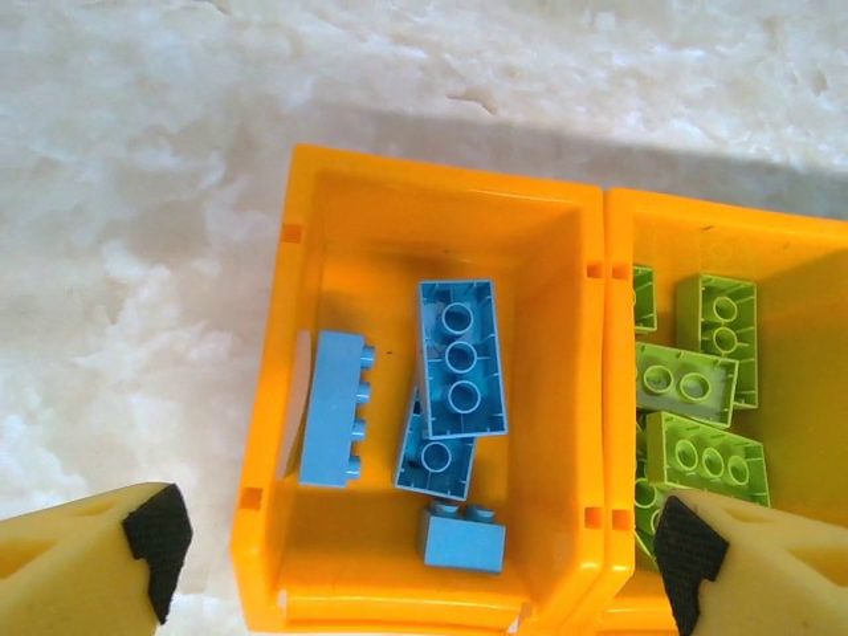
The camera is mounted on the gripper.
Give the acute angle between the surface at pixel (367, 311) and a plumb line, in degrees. 89°.
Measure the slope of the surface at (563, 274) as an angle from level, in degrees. 90°.
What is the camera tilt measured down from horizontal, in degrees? 75°.
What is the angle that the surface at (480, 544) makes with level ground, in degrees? 2°.
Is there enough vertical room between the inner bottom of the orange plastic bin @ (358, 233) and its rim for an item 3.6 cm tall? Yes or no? Yes.
